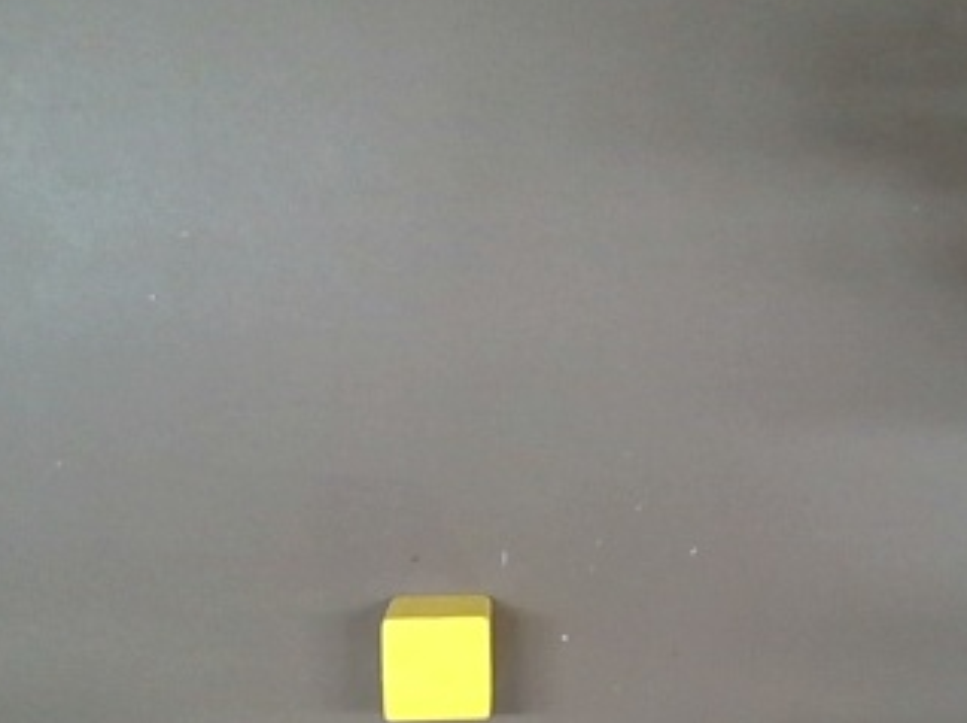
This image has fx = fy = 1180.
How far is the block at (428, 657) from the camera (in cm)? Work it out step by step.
Actual size ≈ 5.2 cm
Edges: (381, 657), (494, 657)
Size in the image = 494 - 381 = 113 px
Depth = focal length × actual size / size in the image = 1180 × 5.2 / 113 = 54.3 cm
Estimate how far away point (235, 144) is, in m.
0.565
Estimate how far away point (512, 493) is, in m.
0.585
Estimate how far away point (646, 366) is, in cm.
57.6
